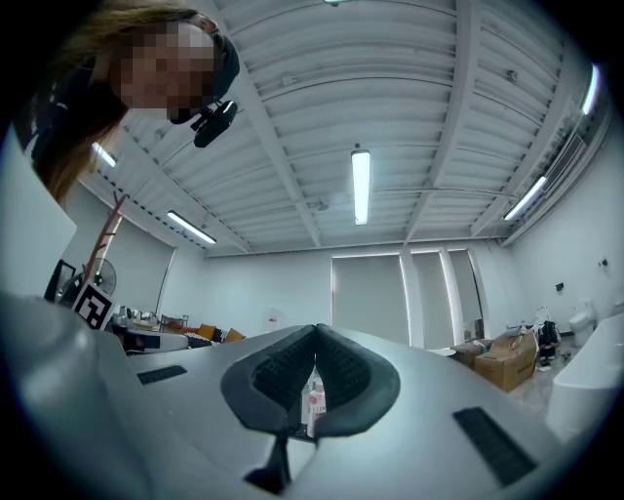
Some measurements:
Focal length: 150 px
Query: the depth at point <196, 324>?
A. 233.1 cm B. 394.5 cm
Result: B. 394.5 cm
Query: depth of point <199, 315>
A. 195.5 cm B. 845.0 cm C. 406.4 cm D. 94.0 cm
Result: C. 406.4 cm
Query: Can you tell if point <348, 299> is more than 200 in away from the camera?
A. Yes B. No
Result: B. No
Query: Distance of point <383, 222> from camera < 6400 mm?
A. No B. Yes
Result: B. Yes
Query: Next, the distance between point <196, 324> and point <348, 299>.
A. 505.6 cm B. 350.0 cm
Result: A. 505.6 cm
